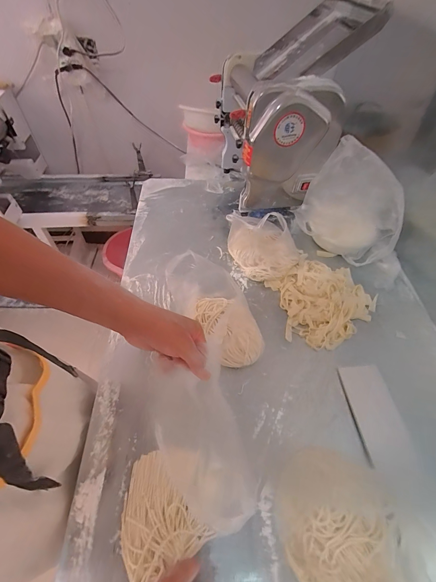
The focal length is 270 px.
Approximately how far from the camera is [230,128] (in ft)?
3.080

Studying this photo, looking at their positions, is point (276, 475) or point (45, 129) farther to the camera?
point (45, 129)

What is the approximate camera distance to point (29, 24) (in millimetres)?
1007

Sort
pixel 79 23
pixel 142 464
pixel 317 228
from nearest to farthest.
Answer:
1. pixel 142 464
2. pixel 317 228
3. pixel 79 23

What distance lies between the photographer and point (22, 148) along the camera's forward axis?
128.1 centimetres

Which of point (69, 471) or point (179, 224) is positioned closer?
point (69, 471)

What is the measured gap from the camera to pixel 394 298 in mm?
734

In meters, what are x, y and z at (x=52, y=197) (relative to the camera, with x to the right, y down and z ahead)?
(-0.850, -0.481, 1.408)

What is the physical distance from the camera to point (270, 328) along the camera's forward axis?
0.674m

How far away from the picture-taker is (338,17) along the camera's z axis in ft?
2.258

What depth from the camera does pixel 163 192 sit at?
3.244 ft

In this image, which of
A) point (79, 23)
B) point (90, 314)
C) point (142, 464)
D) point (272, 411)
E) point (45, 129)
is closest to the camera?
point (90, 314)

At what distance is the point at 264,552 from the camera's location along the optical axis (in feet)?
1.409

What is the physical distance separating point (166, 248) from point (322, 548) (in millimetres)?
725

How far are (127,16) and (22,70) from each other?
0.522 meters

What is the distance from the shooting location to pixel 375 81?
79.7 centimetres

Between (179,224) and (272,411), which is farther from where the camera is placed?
(179,224)

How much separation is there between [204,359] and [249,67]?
0.808 metres

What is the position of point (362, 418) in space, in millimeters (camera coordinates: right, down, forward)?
(321, 283, 608)

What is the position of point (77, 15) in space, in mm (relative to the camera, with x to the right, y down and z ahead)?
(-535, -1043, 1043)

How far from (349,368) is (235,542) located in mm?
393

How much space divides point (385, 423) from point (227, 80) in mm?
995

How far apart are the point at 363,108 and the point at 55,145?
141.9cm
